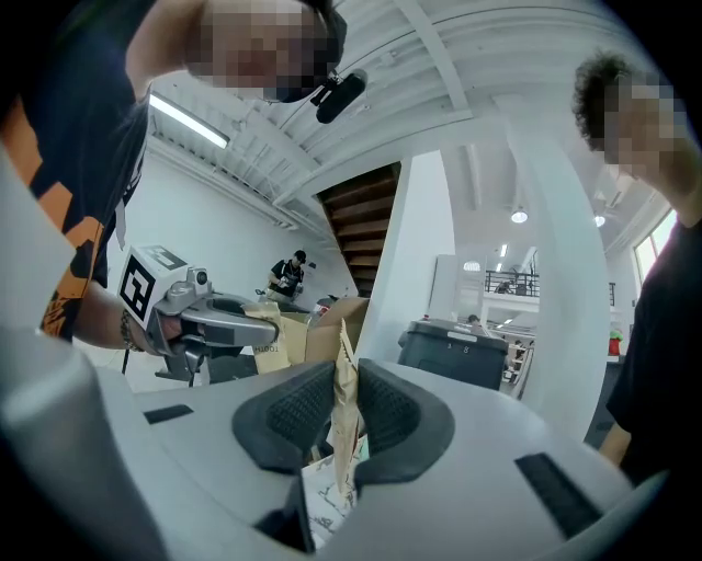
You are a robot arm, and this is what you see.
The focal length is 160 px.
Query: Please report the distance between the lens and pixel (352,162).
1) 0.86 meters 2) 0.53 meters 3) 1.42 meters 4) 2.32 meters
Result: 3
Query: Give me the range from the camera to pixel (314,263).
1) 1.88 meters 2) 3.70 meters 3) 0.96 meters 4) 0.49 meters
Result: 2
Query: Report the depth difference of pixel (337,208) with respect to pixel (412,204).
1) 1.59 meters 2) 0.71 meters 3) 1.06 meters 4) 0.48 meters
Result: 3
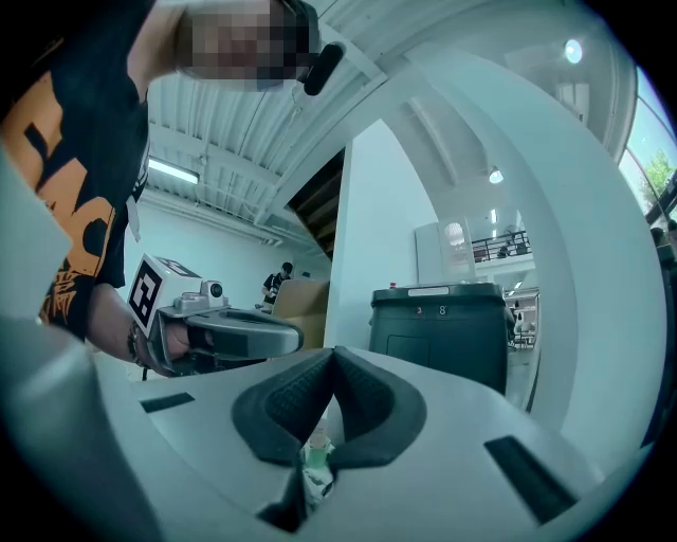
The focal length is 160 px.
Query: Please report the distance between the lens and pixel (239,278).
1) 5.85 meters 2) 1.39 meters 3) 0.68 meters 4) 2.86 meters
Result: 4
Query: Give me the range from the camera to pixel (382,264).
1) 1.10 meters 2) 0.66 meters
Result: 1
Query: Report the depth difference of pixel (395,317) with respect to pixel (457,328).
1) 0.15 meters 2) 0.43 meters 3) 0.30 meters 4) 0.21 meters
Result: 1
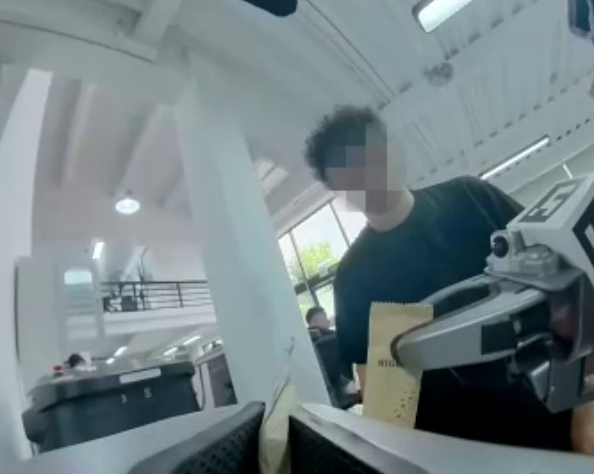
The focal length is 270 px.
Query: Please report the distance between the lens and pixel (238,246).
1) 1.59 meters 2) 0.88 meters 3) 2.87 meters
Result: 2
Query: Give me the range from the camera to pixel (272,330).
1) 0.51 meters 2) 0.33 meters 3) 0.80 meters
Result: 3
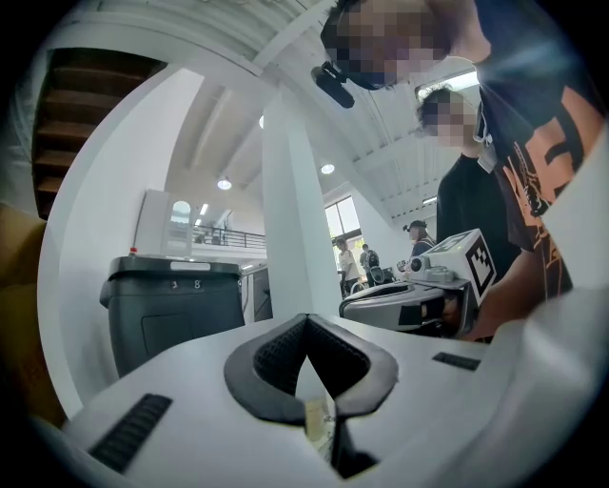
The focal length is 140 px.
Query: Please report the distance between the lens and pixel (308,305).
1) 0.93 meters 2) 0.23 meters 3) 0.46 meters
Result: 3
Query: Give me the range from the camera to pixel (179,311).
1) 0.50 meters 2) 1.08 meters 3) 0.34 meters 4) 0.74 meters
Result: 3
